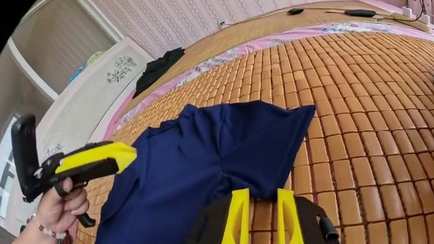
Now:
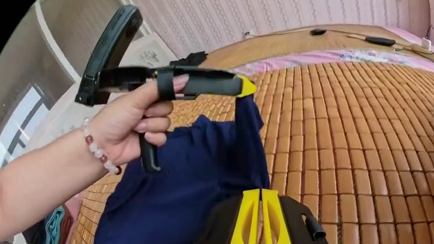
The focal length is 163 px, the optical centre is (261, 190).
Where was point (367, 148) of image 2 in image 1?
[369, 111]
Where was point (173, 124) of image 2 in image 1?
[158, 120]
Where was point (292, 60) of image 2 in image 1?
[274, 39]
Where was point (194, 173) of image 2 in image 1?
[189, 163]
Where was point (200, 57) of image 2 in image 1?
[177, 53]
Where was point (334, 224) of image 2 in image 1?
[351, 190]
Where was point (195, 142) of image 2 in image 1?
[185, 133]
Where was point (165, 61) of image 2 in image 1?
[142, 63]
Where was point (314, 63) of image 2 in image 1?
[297, 39]
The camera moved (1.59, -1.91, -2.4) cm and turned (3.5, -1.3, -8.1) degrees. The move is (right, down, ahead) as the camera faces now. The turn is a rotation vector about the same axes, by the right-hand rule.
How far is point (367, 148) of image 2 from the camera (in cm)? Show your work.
Match in image 1: (369, 111)
Lens distortion: too large to triangulate
Depth ≈ 24.7 cm
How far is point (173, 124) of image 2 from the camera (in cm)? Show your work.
Match in image 1: (158, 120)
Lens distortion: too large to triangulate
Depth ≈ 55.4 cm
